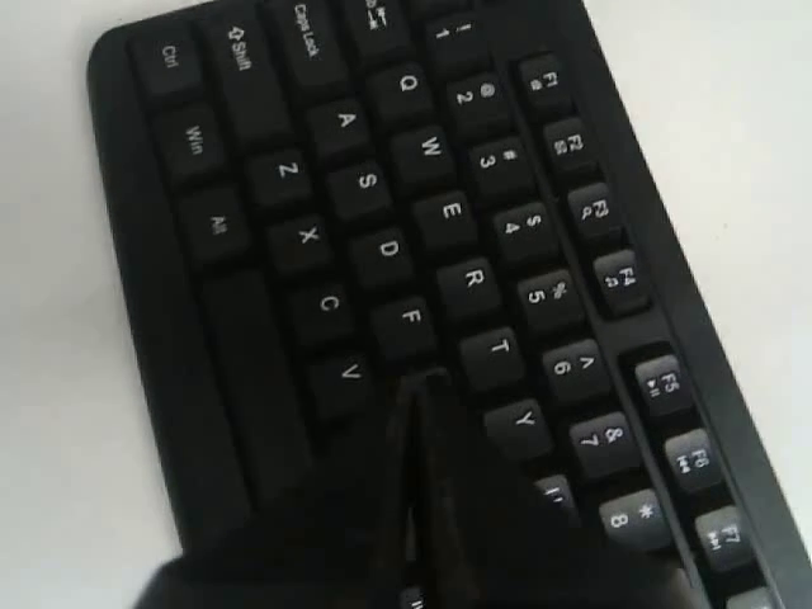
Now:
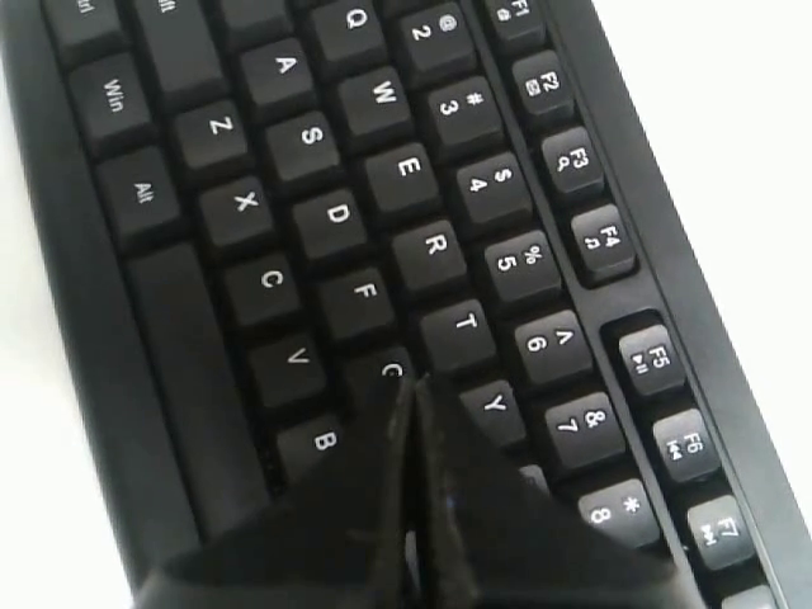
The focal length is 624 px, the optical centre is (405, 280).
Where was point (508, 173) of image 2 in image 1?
[538, 218]
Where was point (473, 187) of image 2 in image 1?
[508, 230]
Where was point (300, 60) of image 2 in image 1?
[358, 116]
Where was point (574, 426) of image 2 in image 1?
[595, 441]
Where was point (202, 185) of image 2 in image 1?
[270, 220]
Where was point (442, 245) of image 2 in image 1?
[479, 279]
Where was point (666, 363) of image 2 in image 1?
[676, 388]
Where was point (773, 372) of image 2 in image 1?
[765, 402]
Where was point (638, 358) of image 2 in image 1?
[652, 383]
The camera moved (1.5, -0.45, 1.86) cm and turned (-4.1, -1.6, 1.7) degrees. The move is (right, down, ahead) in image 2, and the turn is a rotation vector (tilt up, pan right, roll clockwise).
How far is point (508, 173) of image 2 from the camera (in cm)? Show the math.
Match in image 1: (538, 218)
Lens distortion: small
Without the rotation = (538, 218) rotated by (4.1, 1.6, -1.7) degrees = (555, 168)
Shift in x = 555 − 508 = 47 px
Pixels from centre = 555 − 405 = 150 px
Depth = (focal length × move right − pixels from centre × move ahead) / shift = (624 × 1.5 − 150 × 1.86) / 47 = (936 − 279) / 47 = 657 / 47 = 14.0 cm
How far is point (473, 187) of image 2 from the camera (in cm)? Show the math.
Match in image 1: (508, 230)
Lens distortion: small
Without the rotation = (508, 230) rotated by (4.1, 1.6, -1.7) degrees = (525, 181)
Shift in x = 525 − 473 = 52 px
Pixels from centre = 525 − 405 = 120 px
Depth = (focal length × move right − pixels from centre × move ahead) / shift = (624 × 1.5 − 120 × 1.86) / 52 = (936 − 223.2) / 52 = 712.8 / 52 = 13.7 cm
